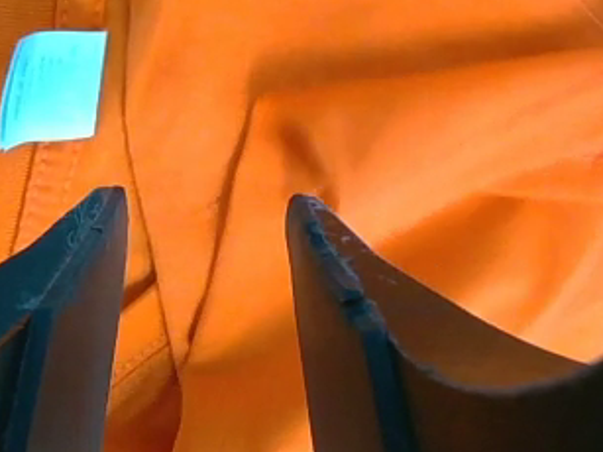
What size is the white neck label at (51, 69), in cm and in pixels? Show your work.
Physical size ≈ 2.6 cm
Edge pixels: (51, 30), (51, 142)
Size in the image = 142 − 30 = 112 px
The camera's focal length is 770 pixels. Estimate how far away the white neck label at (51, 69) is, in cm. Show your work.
Depth = focal length × physical size / size in the image = 770 × 2.6 / 112 = 17.9 cm
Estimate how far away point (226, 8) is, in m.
0.19
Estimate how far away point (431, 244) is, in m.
0.23
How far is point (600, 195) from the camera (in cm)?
23.3
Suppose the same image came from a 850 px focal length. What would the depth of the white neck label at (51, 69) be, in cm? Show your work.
Depth = focal length × physical size / size in the image = 850 × 2.6 / 112 = 19.7 cm
